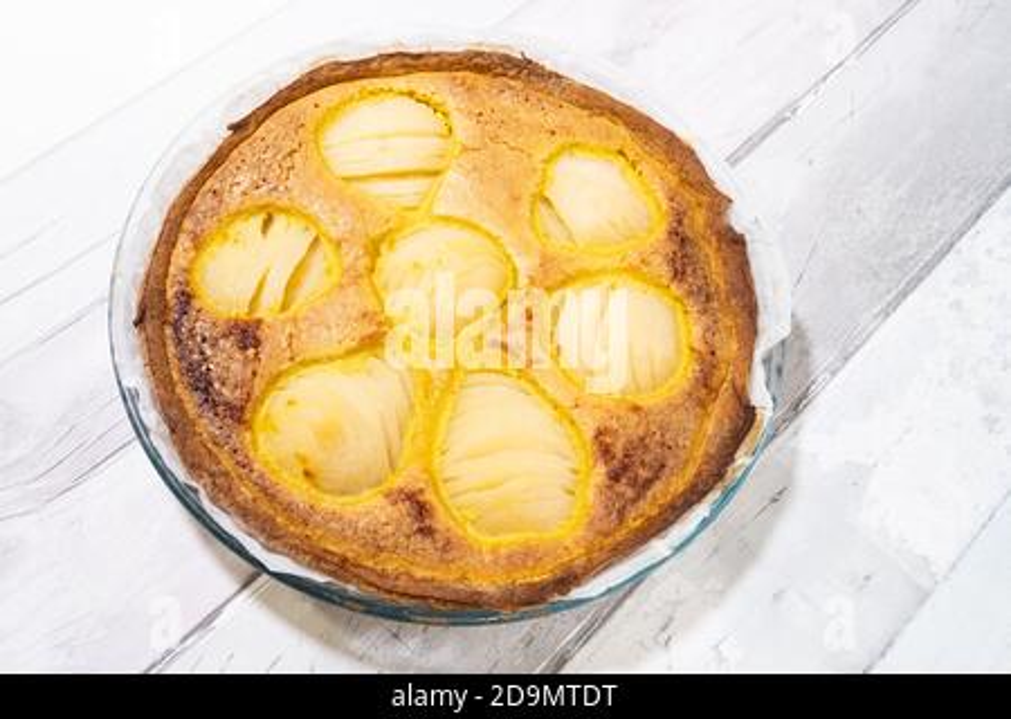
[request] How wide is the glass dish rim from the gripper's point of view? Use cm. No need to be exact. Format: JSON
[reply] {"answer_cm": 27}
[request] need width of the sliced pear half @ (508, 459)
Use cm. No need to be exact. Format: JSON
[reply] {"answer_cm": 6}
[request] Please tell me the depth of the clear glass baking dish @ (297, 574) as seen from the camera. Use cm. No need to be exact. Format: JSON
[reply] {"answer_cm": 68}
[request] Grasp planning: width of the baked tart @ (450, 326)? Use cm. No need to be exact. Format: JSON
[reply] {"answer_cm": 25}
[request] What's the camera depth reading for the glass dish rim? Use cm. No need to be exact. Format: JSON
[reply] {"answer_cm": 68}
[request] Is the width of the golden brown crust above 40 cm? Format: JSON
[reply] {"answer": false}
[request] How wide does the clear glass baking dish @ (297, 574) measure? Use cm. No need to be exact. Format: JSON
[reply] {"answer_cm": 29}
